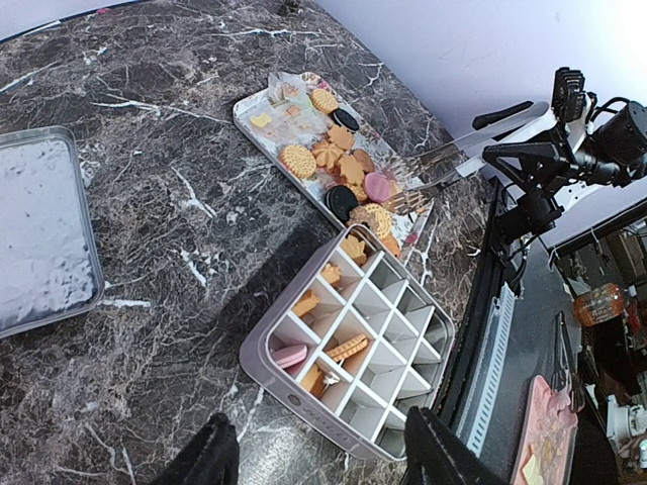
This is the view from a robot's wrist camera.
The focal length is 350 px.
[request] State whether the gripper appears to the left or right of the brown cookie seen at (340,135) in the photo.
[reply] Left.
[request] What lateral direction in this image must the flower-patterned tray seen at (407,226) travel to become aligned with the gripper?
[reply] Left.
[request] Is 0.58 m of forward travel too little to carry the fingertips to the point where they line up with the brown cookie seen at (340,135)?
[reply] Nope.
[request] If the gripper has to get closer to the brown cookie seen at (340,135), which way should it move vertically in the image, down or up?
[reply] Up.
